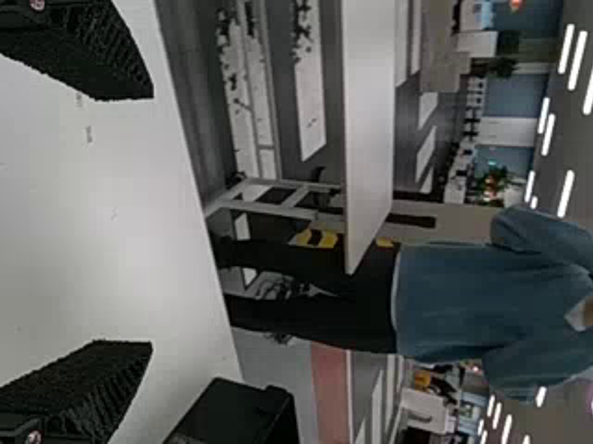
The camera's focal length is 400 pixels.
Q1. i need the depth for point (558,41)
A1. 9.491 m

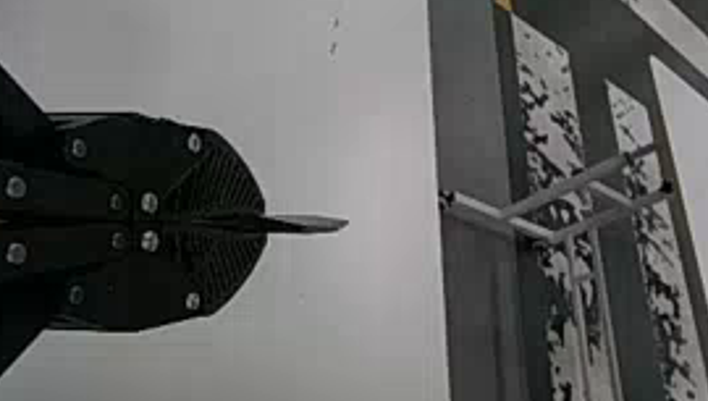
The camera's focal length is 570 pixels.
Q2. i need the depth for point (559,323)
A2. 1.857 m

